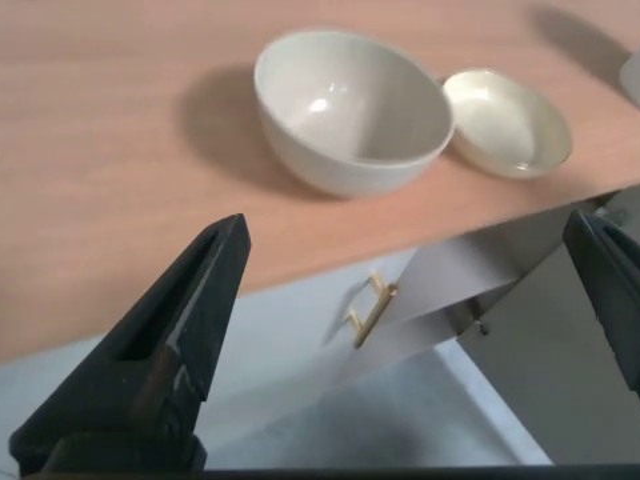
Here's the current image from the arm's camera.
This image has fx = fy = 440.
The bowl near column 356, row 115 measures 5.4 in across.
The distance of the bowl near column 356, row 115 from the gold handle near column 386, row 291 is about 6.2 in.
